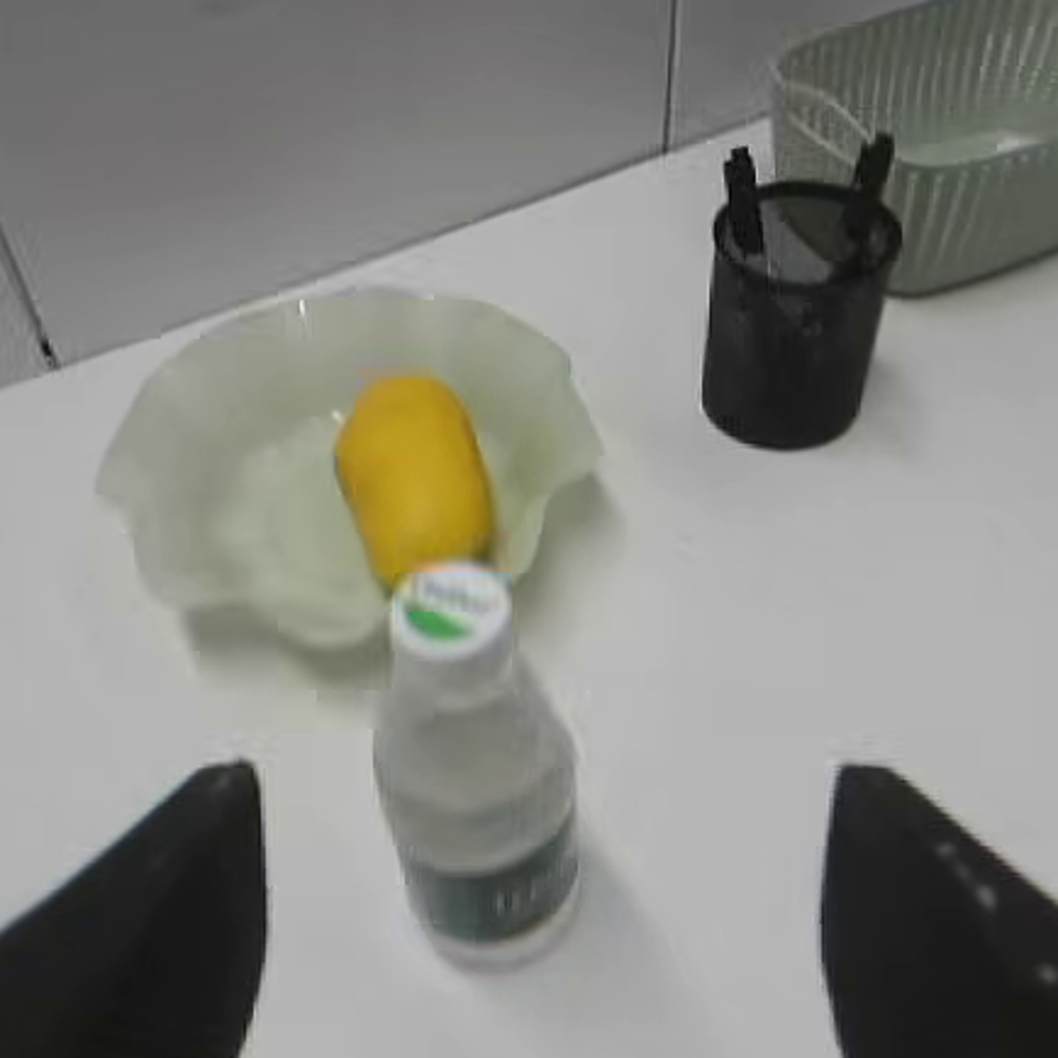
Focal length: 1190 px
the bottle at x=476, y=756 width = 56 mm.
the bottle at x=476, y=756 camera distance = 321 mm.
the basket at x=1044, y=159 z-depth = 592 mm.
